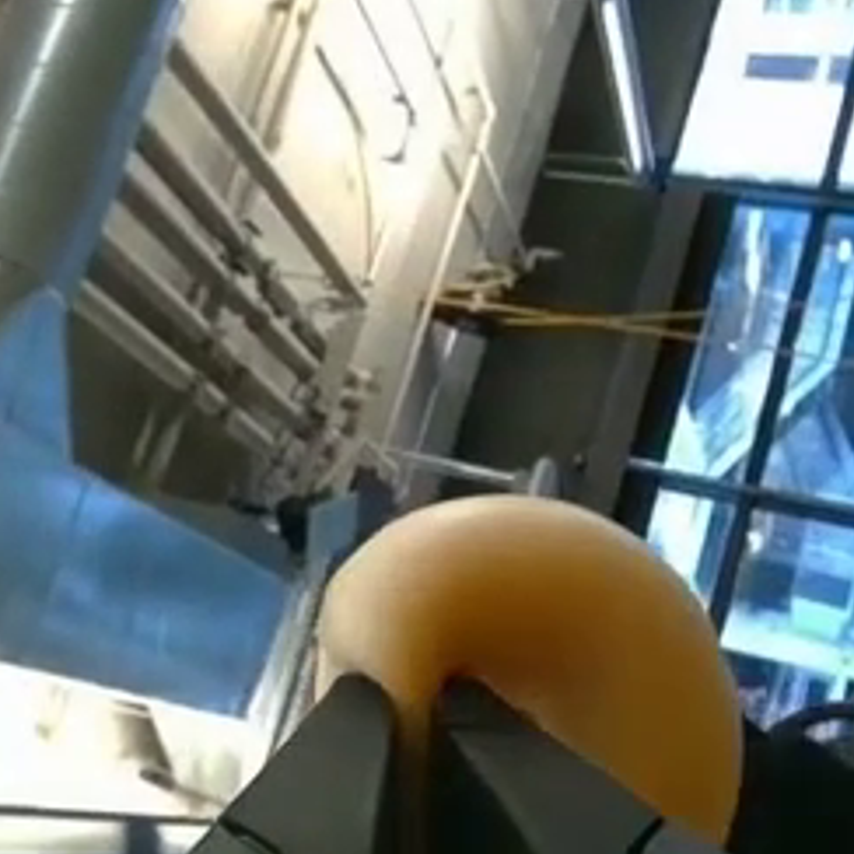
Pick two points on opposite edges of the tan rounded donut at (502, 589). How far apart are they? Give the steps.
Physical size ≈ 4.0 cm
Edges: (316, 635), (730, 681)
Size in the image = sqrt((730 - 316)^2 + (681 - 635)^2) = 417 px
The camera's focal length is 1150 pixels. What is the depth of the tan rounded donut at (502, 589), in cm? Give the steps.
Depth = focal length * physical size / size in the image = 1150 * 4.0 / 417 = 11.0 cm
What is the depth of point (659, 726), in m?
0.107
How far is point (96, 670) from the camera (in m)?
2.578
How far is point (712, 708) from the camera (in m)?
0.109
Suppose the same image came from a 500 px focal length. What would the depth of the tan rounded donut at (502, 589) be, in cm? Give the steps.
Depth = focal length * physical size / size in the image = 500 * 4.0 / 417 = 4.8 cm
